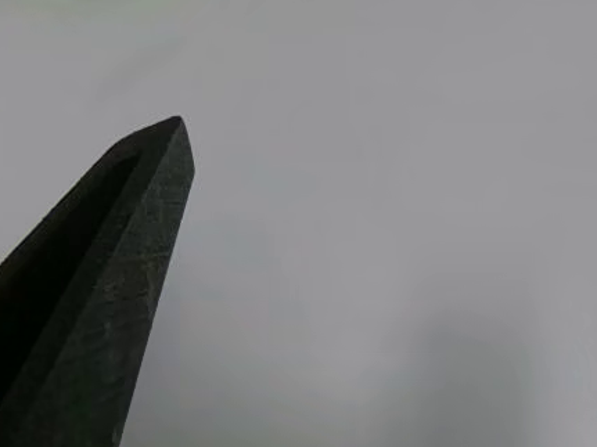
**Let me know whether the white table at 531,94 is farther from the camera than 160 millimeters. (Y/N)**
Y

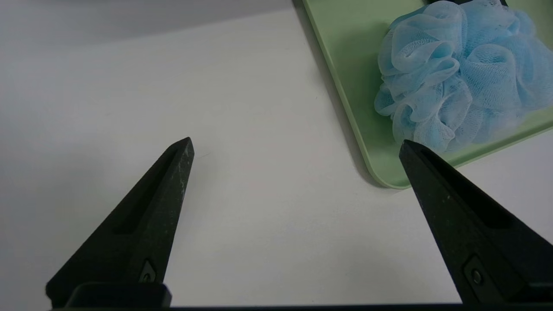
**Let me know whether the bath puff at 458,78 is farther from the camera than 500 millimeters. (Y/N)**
N

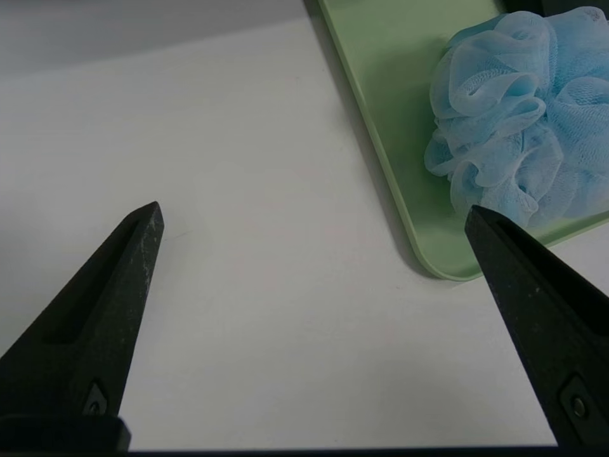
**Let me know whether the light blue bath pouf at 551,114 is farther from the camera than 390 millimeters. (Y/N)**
N

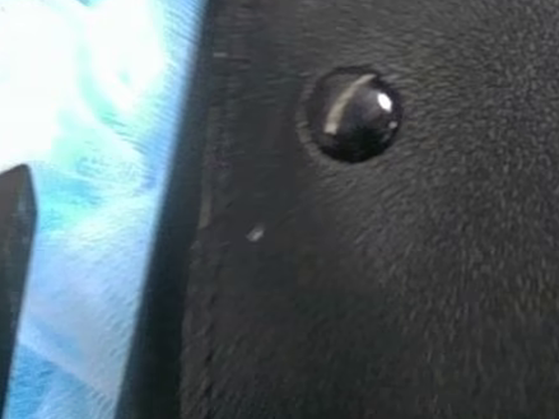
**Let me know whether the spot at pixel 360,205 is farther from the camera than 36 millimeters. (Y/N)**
Y

